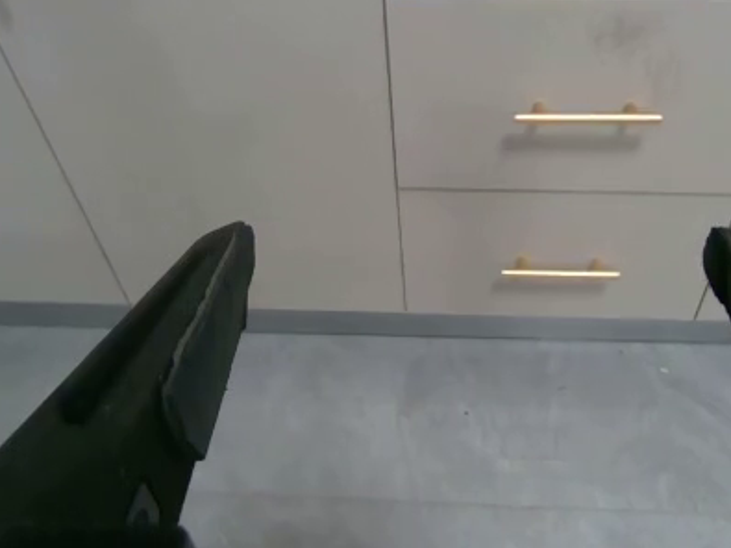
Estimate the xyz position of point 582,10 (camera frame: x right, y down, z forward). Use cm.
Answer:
(19.7, -24.1, 52.7)

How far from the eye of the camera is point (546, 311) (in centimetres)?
79.7

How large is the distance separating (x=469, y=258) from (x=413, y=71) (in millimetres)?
254

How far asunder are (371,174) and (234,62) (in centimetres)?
18.2

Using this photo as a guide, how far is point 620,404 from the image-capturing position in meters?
0.80

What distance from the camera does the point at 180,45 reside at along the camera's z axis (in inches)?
24.19

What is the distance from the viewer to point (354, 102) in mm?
625

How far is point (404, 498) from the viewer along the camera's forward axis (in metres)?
0.75

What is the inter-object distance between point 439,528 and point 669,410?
1.148ft

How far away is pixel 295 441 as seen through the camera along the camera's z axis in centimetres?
82.8

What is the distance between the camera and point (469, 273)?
768 millimetres

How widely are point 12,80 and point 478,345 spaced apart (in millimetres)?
661

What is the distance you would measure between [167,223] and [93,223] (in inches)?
3.82

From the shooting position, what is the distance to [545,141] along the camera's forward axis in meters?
0.62

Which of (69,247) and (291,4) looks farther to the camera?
(69,247)

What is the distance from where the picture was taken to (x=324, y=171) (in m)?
0.69

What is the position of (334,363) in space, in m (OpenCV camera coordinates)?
(-0.044, 0.133, 0.911)

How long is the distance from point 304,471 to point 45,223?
1.490ft

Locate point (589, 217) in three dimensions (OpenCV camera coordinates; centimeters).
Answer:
(26.1, -6.5, 68.1)

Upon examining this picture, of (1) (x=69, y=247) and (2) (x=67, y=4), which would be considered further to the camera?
(1) (x=69, y=247)
